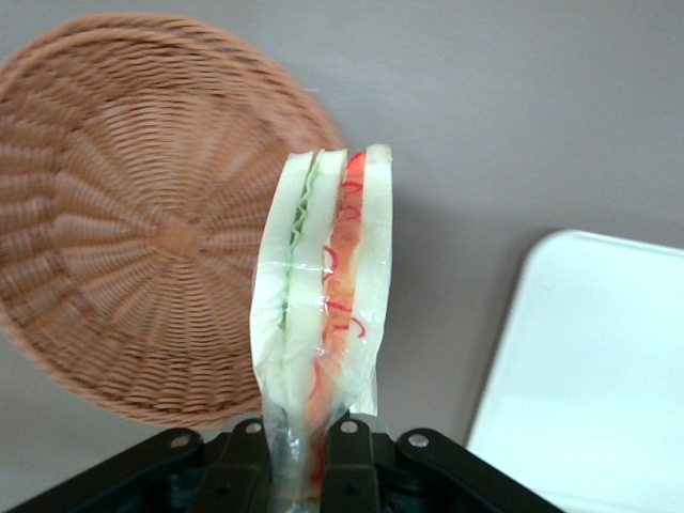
What depth does the camera see the spot at [110, 299] at?
Estimated at 34.3 cm.

Report the depth value at the tray located at [600, 374]. Answer "skip" if you can't see it.
It's 35.1 cm away.

Can the camera see the basket right now? Return a boolean.
true

